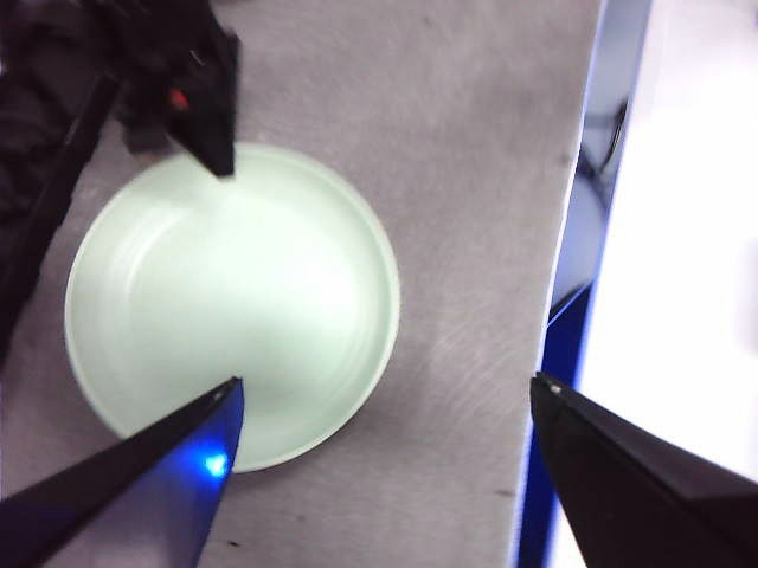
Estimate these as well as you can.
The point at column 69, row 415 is 0.0cm above the table.
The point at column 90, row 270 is 1.8cm above the table.
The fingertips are 20.0cm off the table.
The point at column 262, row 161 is 2.9cm above the table.
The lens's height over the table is 33.3cm.
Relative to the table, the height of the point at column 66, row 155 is 1.6cm.
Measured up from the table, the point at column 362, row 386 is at 1.8cm.
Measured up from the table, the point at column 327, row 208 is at 1.7cm.
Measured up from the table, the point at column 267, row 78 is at 0.0cm.
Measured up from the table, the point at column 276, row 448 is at 1.8cm.
